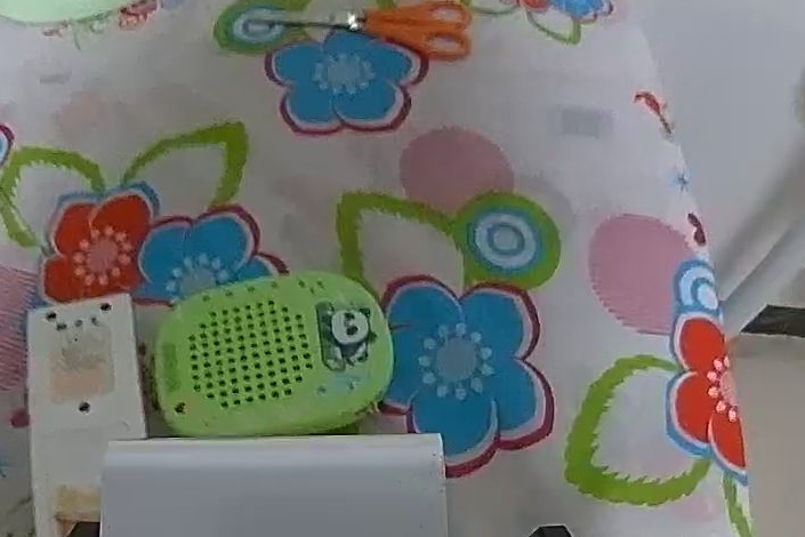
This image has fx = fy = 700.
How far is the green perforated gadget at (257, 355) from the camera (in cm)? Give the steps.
Real size ≈ 9.2 cm
Edges: (155, 360), (392, 349)
Size in pixels = sqrt((392 - 155)^2 + (360 - 349)^2) = 237 px
Distance = focal length * real size / size in pixels = 700 * 9.2 / 237 = 27.2 cm
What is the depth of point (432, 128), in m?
0.332
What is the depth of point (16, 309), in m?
0.297
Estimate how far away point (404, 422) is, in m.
0.267
